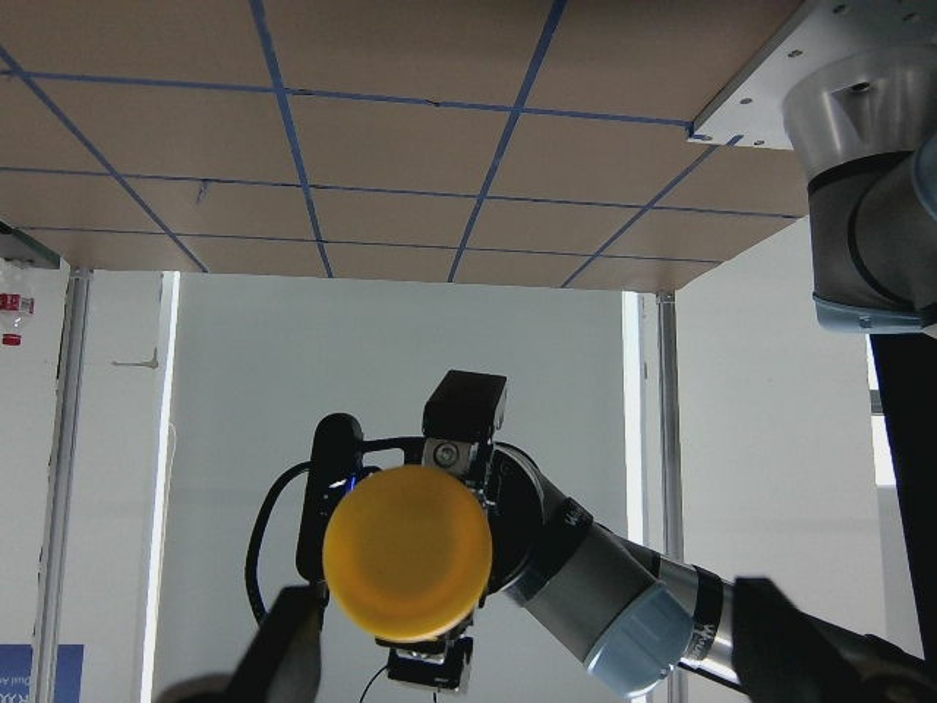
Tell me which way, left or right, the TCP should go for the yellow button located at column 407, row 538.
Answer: Left
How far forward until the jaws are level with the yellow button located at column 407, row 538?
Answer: 0.3 inches
